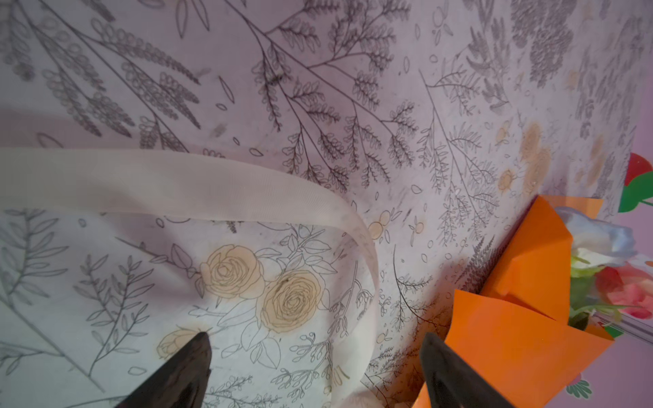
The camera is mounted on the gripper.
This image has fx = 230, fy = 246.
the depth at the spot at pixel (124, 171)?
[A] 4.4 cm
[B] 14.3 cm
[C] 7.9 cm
C
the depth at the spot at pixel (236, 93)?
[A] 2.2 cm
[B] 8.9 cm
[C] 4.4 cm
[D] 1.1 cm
B
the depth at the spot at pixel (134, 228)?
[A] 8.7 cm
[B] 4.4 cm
A
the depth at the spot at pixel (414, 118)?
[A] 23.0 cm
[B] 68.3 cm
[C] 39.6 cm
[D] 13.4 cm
D
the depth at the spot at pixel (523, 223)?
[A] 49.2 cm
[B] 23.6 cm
B
